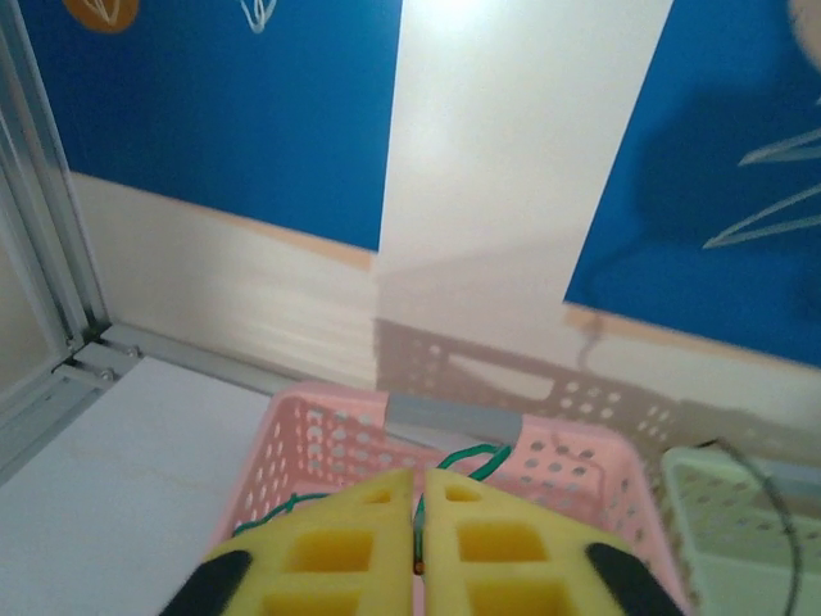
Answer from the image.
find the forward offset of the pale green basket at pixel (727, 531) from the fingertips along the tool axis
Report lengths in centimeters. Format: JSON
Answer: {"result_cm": 14.9}
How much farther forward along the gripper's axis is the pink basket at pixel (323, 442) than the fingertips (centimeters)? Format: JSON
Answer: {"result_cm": 17.3}
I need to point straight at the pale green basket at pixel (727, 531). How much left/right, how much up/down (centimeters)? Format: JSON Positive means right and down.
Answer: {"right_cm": 19.2, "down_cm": 18.5}
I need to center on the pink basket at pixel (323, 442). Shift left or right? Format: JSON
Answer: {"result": "left"}
